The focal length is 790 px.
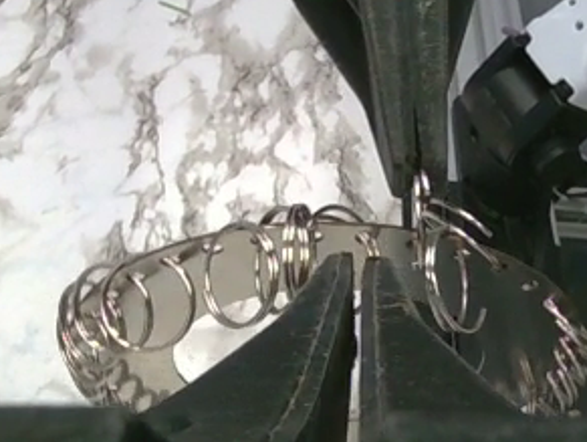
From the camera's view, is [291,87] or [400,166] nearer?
[400,166]

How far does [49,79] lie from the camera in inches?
25.69

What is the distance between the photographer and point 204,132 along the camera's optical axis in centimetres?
63.7

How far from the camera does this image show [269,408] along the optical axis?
0.080 m

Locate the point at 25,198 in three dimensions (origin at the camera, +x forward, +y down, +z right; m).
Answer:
(0.591, -0.017, -0.190)

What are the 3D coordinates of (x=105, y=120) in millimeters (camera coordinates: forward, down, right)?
(635, -80, -145)

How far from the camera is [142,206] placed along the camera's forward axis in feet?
1.950

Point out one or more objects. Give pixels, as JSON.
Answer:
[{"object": "band", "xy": [176, 309]}]

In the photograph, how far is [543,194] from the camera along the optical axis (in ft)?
1.863

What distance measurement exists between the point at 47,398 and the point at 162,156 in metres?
0.198

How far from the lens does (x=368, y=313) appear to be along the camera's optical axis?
0.366 feet

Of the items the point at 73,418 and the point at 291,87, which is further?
the point at 291,87

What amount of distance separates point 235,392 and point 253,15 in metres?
0.663

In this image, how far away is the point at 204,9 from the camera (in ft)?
2.336

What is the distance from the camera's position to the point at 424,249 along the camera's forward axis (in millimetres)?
167

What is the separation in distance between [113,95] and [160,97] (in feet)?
0.118

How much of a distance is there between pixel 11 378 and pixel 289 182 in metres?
0.234
